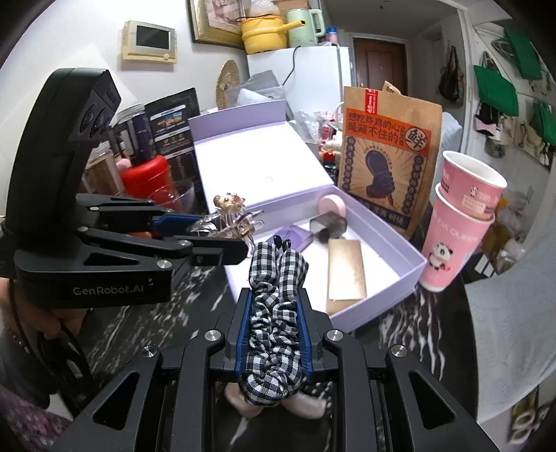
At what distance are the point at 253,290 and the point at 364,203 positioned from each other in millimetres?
291

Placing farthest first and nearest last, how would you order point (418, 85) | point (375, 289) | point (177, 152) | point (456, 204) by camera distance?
point (418, 85)
point (177, 152)
point (375, 289)
point (456, 204)

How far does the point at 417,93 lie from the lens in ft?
6.809

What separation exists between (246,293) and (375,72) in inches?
155.99

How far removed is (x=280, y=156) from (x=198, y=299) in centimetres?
29.1

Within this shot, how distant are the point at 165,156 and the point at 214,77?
0.628m

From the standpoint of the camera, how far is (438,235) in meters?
0.193

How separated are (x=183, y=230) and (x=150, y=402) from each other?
12.8cm

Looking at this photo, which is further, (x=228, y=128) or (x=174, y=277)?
(x=228, y=128)

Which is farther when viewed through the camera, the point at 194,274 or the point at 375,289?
the point at 194,274

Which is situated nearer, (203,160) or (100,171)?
(100,171)

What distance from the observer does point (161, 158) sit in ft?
1.157

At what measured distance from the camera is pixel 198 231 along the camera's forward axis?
0.151 meters

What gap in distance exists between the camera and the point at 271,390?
7.2 centimetres

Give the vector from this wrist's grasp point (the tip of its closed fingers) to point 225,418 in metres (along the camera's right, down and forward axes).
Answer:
(-0.049, 0.143, 0.024)

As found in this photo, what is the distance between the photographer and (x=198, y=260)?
0.118 metres

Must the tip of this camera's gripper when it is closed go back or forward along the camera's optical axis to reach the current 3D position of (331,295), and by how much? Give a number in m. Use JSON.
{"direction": "forward", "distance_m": 0.085}

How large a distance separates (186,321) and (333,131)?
0.738m

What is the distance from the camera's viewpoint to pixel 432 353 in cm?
16.9

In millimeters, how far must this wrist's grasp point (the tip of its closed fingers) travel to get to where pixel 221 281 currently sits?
187

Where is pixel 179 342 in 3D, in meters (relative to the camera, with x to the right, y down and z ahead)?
(-0.118, 0.131, 0.224)

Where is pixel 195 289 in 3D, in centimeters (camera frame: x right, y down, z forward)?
(-11.4, 7.6, 29.1)

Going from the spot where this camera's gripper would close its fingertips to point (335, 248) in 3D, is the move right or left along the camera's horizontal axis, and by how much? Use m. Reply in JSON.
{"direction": "right", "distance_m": 0.078}

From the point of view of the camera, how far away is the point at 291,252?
0.409 feet

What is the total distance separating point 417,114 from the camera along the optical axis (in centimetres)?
19.6

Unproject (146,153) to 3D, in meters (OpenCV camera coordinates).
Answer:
(-0.236, -0.156, 0.325)

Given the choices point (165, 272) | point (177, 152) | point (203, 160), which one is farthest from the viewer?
point (177, 152)
